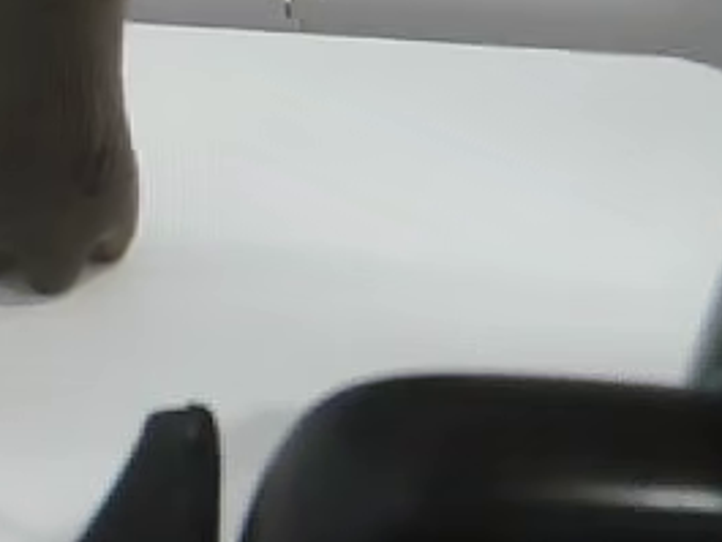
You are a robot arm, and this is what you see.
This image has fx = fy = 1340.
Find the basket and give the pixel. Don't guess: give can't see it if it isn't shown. can't see it
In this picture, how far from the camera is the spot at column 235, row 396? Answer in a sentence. It's 0.376 metres away.
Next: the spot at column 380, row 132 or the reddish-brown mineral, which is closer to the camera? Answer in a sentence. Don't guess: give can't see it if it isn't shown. can't see it
